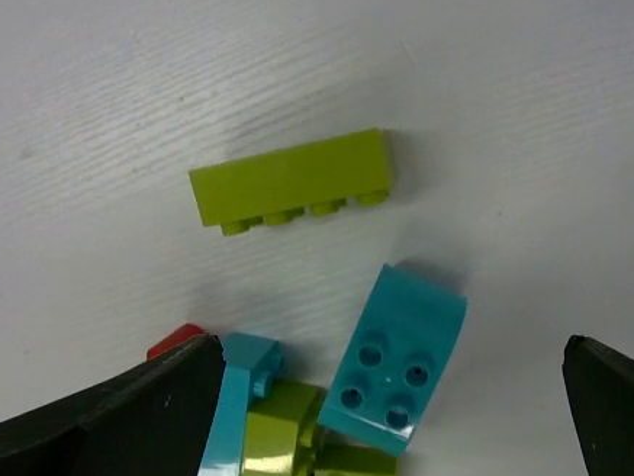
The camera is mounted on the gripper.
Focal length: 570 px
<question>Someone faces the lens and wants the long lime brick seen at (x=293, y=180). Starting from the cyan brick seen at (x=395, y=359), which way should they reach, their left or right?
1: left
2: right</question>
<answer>2: right</answer>
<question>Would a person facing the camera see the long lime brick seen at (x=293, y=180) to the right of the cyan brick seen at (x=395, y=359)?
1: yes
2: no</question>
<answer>1: yes</answer>
